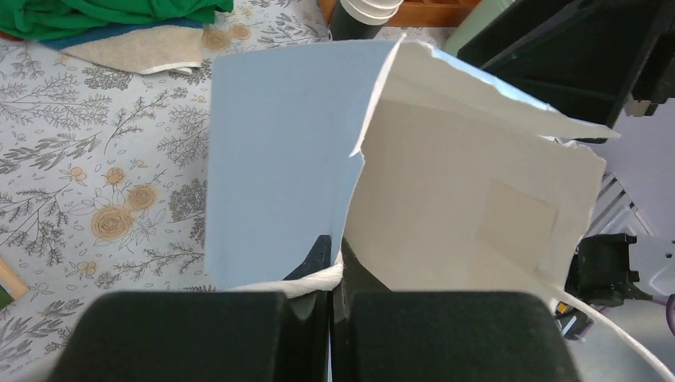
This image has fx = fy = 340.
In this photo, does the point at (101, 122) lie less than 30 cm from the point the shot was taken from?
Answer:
No.
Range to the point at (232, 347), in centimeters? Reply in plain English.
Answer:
The camera sees the point at (232, 347) at a depth of 3.1 cm.
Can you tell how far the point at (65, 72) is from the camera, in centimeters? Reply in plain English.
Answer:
The distance between the lens and the point at (65, 72) is 41.1 cm.
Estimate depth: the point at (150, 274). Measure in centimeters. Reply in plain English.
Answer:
Relative to the camera, the point at (150, 274) sits at a depth of 37.8 cm.
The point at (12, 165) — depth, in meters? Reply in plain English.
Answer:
In camera coordinates, the point at (12, 165) has a depth of 0.365 m.
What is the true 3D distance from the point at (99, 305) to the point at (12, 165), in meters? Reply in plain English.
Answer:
The estimated distance from the point at (12, 165) to the point at (99, 305) is 0.469 m.
